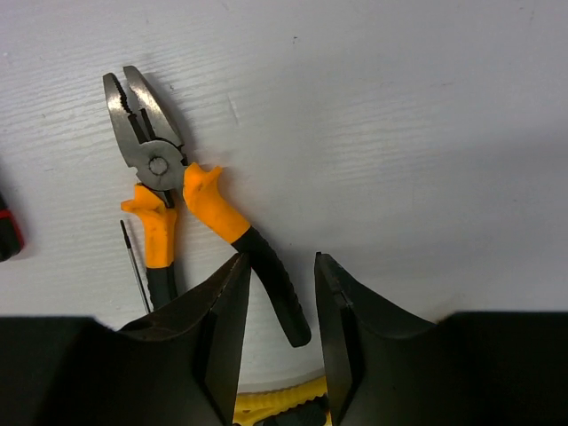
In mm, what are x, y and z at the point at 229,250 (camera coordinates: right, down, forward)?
(-24, 18, 161)

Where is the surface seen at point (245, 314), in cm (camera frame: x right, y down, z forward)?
(-1.4, 4.1, 13.9)

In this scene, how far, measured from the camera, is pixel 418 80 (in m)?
0.14

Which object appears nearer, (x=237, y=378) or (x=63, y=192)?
(x=237, y=378)

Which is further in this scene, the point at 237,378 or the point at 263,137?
the point at 263,137

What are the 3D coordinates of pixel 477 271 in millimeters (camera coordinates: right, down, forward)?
(90, 27, 158)

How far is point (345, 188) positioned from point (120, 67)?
0.11 meters

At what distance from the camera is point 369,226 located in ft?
0.51

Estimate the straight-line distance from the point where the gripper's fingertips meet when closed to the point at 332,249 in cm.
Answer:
2.5

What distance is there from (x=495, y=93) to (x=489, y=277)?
0.08 meters

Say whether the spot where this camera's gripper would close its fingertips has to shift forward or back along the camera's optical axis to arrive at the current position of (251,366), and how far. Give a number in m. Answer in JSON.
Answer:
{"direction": "forward", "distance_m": 0.022}

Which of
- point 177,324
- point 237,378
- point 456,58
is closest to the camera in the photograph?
point 177,324

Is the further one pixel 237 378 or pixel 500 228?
pixel 500 228

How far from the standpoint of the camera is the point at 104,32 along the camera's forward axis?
0.15 metres

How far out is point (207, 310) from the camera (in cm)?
8.4

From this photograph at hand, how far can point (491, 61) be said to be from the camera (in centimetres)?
14.2

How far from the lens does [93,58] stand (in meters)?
0.15

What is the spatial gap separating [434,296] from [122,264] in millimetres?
147

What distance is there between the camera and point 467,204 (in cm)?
15.3

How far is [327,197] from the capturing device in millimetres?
155

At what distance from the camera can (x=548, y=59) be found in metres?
0.14

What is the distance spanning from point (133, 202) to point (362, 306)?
0.11 m

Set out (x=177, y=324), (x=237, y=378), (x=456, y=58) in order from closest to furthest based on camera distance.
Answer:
1. (x=177, y=324)
2. (x=237, y=378)
3. (x=456, y=58)

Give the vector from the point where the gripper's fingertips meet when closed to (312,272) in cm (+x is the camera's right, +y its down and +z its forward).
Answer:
(1.5, 0.7, 1.2)

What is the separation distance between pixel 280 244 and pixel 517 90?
0.12m

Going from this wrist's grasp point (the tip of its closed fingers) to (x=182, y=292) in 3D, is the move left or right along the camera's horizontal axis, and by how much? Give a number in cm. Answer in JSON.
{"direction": "left", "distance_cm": 4.7}

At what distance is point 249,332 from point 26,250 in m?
0.11
